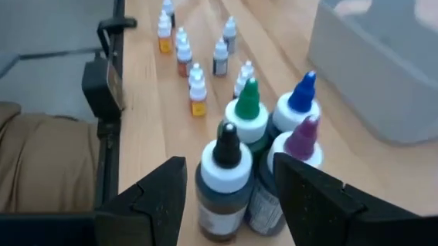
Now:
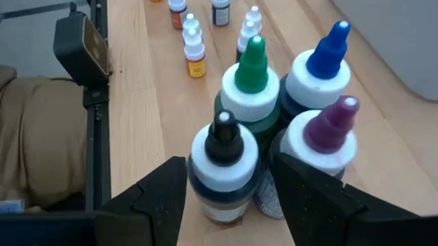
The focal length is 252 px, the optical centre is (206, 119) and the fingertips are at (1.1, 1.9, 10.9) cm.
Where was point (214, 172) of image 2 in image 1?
[218, 172]
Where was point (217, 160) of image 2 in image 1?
[221, 162]
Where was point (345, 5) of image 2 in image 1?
[322, 65]
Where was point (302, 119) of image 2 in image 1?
[283, 138]
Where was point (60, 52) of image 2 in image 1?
[87, 87]
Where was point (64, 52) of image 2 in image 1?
[90, 88]
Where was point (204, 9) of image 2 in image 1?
[206, 62]
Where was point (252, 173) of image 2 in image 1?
[248, 176]
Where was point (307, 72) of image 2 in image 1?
[288, 107]
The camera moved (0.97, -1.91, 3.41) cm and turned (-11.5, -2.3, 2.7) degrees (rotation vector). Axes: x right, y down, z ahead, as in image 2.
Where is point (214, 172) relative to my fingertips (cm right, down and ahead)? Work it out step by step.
Match in image 1: (218, 172)
Lens distortion: small
Corrected for the turn = (218, 172) rotated by (11.5, 2.3, -2.7) degrees = (229, 120)
Shift in y = 120 − 172 = -52 px
Pixels from centre = 120 − 119 = 1 px
Depth = (focal length × move down − pixels from centre × move ahead) / shift = (252 × (-1.91) − 1 × 3.41) / (-52) = (-481.32 − 3.41) / (-52) = -484.73 / (-52) = 9.3 cm
Right of the camera = (x − centre x) × depth / focal length = (214 − 206) × 9.3 / 252 = 0.3 cm
Down from the camera = (y − centre y) × depth / focal length = (172 − 119) × 9.3 / 252 = 2.0 cm
Offset = (right, down, depth) − fingertips = (0.3, 2.0, 9.3) − (1.1, 1.9, 10.9) = (-0.8, 0.1, -1.6) cm
Would closing now pinch that exact spot? yes
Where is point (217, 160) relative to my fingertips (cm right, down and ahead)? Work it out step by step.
Match in image 1: (221, 162)
Lens distortion: small
Corrected for the turn = (221, 162) rotated by (11.5, 2.3, -2.7) degrees = (232, 110)
Shift in y = 110 − 160 = -50 px
Pixels from centre = 110 − 119 = -9 px
Depth = (focal length × move down − pixels from centre × move ahead) / shift = (252 × (-1.91) − (-9) × 3.41) / (-50) = (-481.32 − (-30.69)) / (-50) = -450.63 / (-50) = 9.0 cm
Right of the camera = (x − centre x) × depth / focal length = (217 − 206) × 9.0 / 252 = 0.4 cm
Down from the camera = (y − centre y) × depth / focal length = (160 − 119) × 9.0 / 252 = 1.5 cm
Offset = (right, down, depth) − fingertips = (0.4, 1.5, 9.0) − (1.1, 1.9, 10.9) = (-0.7, -0.4, -1.9) cm
Would closing now pinch that exact spot? maybe
